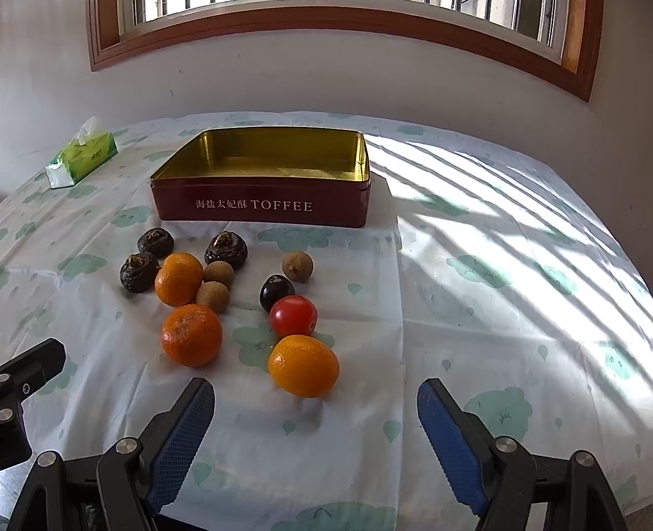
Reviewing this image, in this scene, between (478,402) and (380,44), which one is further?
(380,44)

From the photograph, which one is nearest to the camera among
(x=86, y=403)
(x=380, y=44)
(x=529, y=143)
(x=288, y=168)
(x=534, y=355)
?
(x=86, y=403)

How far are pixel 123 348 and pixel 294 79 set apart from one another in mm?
774

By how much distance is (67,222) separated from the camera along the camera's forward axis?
320mm

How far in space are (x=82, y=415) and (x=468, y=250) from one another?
368 millimetres

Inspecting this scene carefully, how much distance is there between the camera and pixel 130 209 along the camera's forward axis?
0.334 meters

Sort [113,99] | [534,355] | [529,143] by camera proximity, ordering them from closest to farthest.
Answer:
[534,355], [529,143], [113,99]

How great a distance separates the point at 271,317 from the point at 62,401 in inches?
6.93

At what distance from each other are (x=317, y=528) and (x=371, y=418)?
2.88 inches

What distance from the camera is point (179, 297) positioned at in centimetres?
20.7

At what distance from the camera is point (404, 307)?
0.234 m

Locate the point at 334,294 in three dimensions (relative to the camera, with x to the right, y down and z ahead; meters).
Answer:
(0.006, 0.022, 0.241)

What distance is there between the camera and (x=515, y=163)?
0.558 metres

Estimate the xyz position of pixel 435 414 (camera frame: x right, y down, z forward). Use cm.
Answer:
(3.8, 5.0, 9.2)

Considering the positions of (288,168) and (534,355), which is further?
(288,168)

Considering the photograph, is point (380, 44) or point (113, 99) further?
point (113, 99)

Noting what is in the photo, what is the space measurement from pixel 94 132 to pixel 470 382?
0.691 metres

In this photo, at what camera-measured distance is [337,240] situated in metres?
0.293

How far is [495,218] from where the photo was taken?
14.12 inches

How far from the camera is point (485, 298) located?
0.811 ft

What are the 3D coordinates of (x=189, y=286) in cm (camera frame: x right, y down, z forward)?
(-9.9, 1.4, 20.9)

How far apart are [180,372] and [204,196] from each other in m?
0.185

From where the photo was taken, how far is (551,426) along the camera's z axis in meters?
0.157
